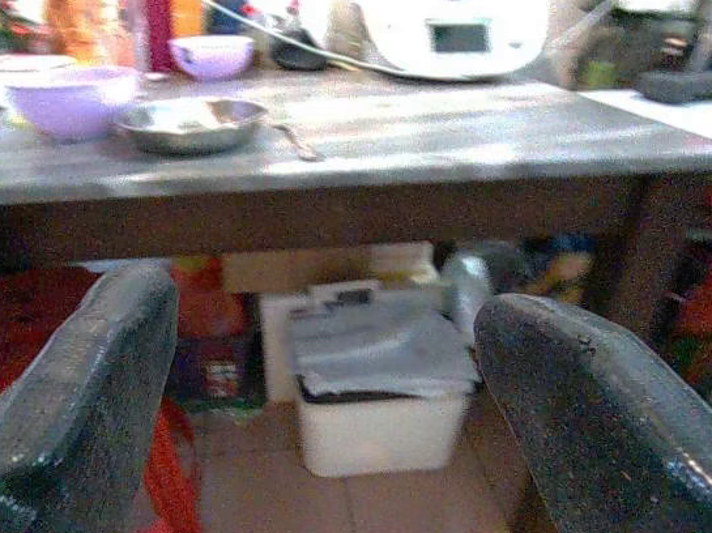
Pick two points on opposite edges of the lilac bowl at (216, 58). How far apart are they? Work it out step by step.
Actual size: about 13.0 cm
Edge pixels: (174, 58), (251, 58)
Size in pixels = 251 - 174 = 77 px
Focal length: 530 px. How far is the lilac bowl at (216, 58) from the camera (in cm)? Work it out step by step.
Distance from the camera = focal length * actual size / size in pixels = 530 * 13.0 / 77 = 89.5 cm
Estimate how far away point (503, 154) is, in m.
0.505
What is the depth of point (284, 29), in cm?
100.5
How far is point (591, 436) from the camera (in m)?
0.071
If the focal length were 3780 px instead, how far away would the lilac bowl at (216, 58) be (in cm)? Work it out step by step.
Distance from the camera = focal length * actual size / size in pixels = 3780 * 13.0 / 77 = 638.2 cm
